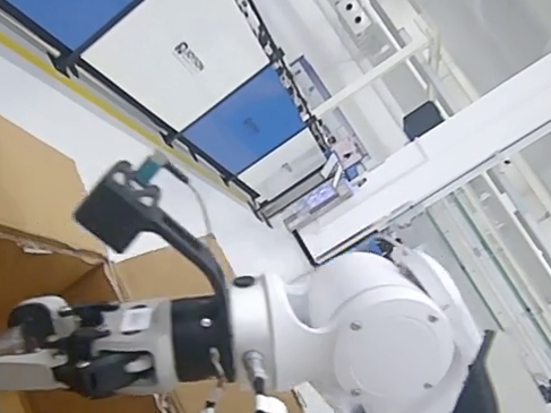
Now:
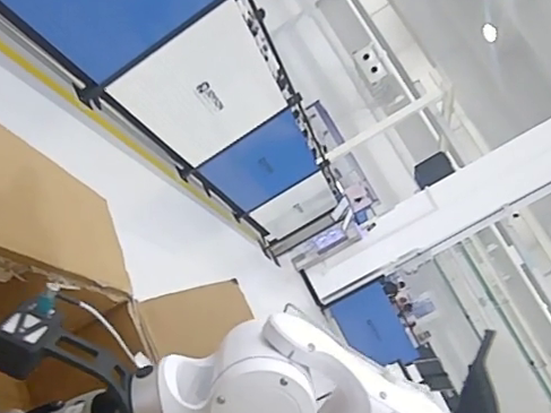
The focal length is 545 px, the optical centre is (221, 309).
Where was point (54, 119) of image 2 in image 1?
[28, 88]
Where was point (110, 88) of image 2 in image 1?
[86, 55]
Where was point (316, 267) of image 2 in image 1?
[308, 227]
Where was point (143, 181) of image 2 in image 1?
[125, 148]
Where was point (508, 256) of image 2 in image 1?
[501, 203]
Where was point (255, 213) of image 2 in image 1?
[243, 175]
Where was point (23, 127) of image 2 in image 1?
out of view
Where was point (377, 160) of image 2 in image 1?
[365, 113]
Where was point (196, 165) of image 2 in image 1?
[180, 130]
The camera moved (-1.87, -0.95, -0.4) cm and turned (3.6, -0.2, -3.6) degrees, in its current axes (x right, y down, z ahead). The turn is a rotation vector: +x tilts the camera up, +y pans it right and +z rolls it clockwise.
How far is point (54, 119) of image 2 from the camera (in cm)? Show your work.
Match in image 1: (28, 88)
Lens distortion: small
With the camera's turn undone = (28, 88) rotated by (-3.6, 0.2, 3.6) degrees = (47, 116)
Parallax in x = 47 - 54 = -7 px, too small to triangulate
Depth ~ 264.3 cm
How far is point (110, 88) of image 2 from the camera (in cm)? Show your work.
Match in image 1: (86, 55)
Lens distortion: small
With the camera's turn undone = (86, 55) rotated by (-3.6, 0.2, 3.6) degrees = (106, 88)
Parallax in x = 106 - 110 = -4 px, too small to triangulate
Depth ~ 311.8 cm
